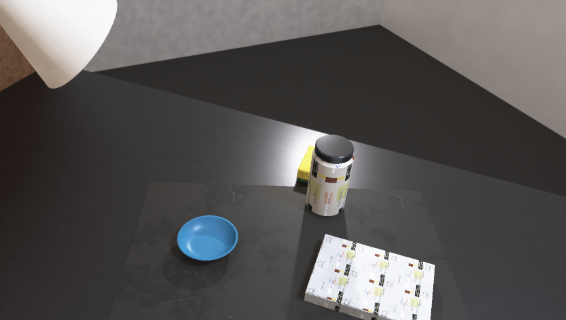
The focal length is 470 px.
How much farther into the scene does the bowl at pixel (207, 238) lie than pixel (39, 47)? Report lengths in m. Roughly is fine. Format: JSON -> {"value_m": 0.32}
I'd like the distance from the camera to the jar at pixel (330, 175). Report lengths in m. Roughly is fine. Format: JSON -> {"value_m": 0.76}
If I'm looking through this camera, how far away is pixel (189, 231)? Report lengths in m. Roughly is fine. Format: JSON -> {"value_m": 0.76}
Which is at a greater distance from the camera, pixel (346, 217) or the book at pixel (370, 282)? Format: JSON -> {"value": "pixel (346, 217)"}
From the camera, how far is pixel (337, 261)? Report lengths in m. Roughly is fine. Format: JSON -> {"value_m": 0.72}
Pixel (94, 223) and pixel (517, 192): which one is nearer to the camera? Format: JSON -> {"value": "pixel (94, 223)"}
